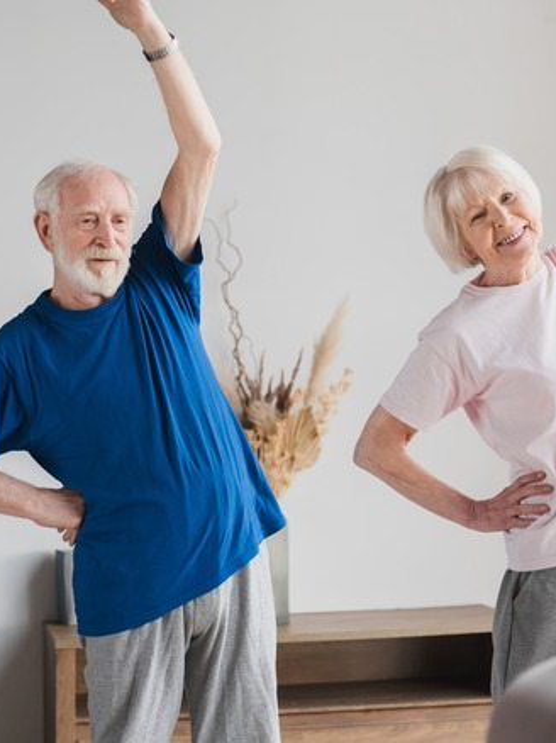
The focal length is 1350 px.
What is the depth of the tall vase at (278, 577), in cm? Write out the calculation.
Edges: (277, 532), (281, 625)
Real span ≈ 26.0 cm
Apparent span = sqrt((281 - 277)^2 + (625 - 532)^2) = 93 px
Distance = focal length * real span / apparent span = 1350 * 26.0 / 93 = 377.4 cm
